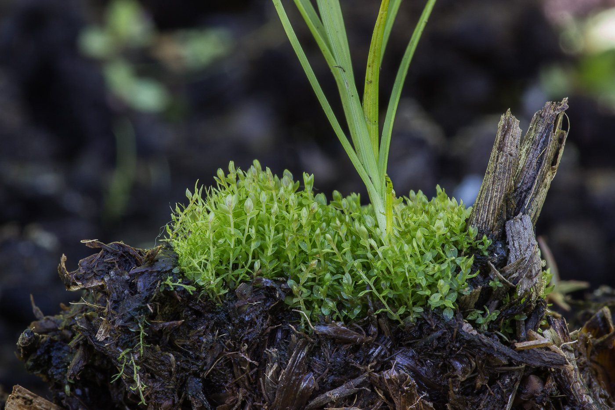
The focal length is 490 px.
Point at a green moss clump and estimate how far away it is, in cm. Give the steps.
Location: (324, 247)
Endpoints: (170, 225), (470, 266)
Size in pixels = √((470 - 170)² + (266 - 225)²) = 303 px
Physical size ≈ 6.1 cm
Distance from the camera = focal length · physical size / size in pixels = 490 · 6.1 / 303 = 9.9 cm
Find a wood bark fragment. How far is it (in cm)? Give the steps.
Location: (498, 179)
Endpoints: (481, 236), (509, 110)
Size in pixels = √((509 - 481)² + (236 - 110)²) = 129 px
Physical size ≈ 2.7 cm
Distance from the camera = focal length · physical size / size in pixels = 490 · 2.7 / 129 = 10.3 cm
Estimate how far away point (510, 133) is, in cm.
10.0
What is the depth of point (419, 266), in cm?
9.5
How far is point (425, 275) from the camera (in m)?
0.096
